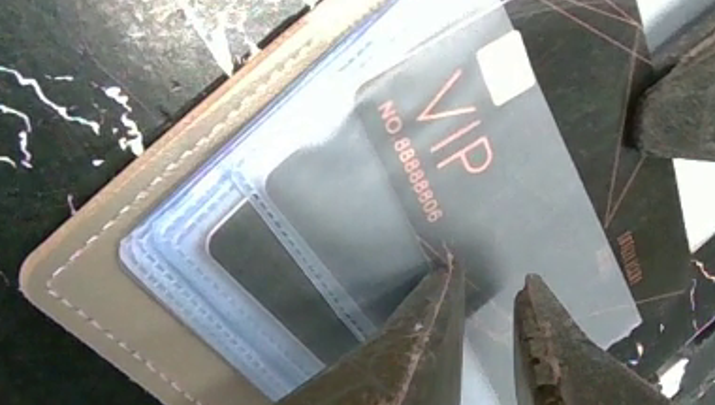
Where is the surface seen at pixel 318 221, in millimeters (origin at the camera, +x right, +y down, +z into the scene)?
(-6, 3, 138)

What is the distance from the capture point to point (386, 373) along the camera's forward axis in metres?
0.097

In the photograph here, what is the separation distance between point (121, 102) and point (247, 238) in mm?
28

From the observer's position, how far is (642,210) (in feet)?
0.538

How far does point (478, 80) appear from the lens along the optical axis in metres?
0.140

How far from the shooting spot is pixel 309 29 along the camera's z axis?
0.133 metres

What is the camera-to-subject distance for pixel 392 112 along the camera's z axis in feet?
0.445

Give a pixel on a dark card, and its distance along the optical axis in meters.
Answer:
(586, 44), 0.146 meters

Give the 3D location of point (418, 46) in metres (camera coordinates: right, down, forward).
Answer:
(0.010, -0.026, 0.134)

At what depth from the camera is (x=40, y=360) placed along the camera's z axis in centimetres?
13.3

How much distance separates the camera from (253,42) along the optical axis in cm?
13.1

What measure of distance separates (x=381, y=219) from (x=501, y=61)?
0.035m

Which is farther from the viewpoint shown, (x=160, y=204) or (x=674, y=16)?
(x=674, y=16)

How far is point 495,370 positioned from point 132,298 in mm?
73

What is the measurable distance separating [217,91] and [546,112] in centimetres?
5.8

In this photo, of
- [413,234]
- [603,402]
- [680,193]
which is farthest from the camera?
[680,193]

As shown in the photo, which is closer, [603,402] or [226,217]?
[603,402]

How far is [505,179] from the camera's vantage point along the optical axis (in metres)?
0.148
